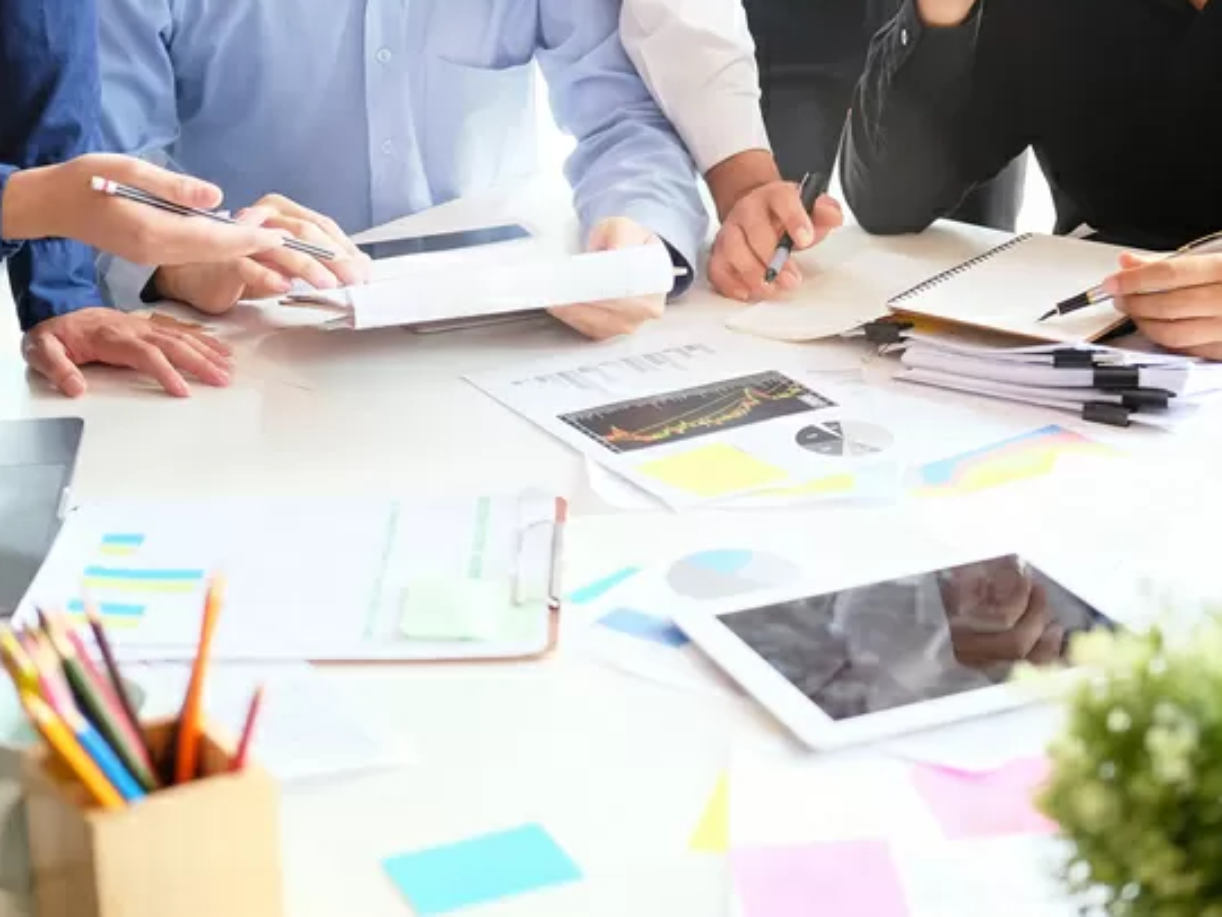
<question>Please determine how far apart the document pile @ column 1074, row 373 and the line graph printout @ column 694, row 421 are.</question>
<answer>Roughly 0.25 metres.</answer>
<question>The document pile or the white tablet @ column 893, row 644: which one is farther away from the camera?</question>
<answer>The document pile, I'd say.</answer>
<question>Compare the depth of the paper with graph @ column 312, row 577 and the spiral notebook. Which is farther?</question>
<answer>The spiral notebook, I'd say.</answer>
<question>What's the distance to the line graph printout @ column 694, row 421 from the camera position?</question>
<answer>I'd estimate 1.66 metres.</answer>
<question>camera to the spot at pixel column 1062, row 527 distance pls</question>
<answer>The spot at pixel column 1062, row 527 sits about 1.49 metres away.</answer>
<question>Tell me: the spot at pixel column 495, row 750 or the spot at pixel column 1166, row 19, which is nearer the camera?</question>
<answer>It looks like the spot at pixel column 495, row 750 is nearer.</answer>
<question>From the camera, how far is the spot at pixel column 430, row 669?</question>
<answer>Approximately 1.36 metres.</answer>
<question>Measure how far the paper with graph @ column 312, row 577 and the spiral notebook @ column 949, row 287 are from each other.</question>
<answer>The distance is about 0.57 metres.</answer>
